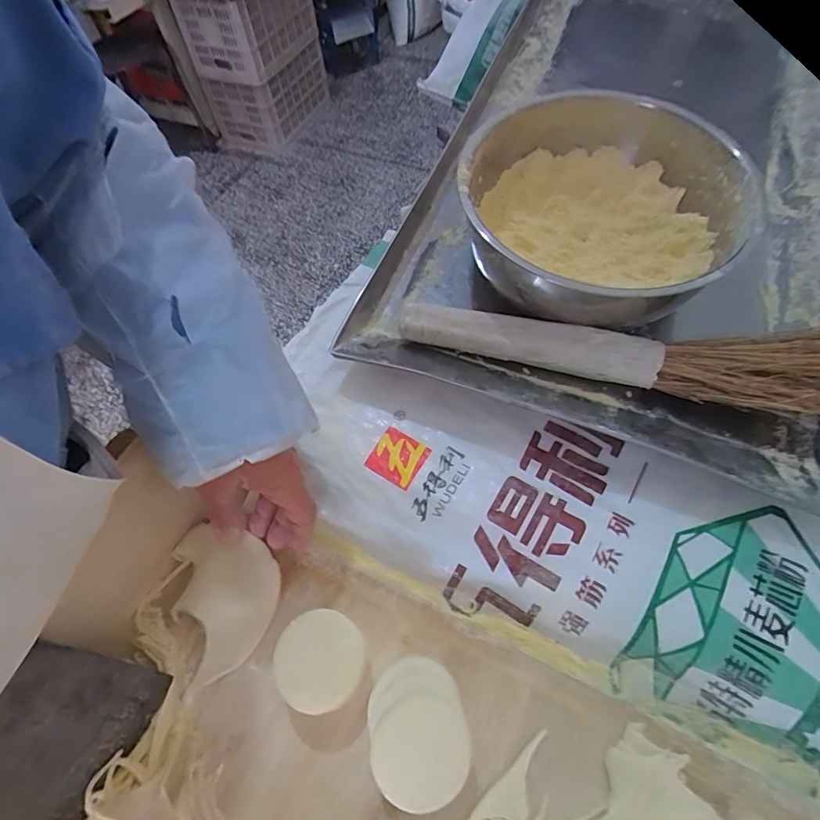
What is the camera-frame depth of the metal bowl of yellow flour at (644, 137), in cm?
44.2
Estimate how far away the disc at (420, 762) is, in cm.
28.8
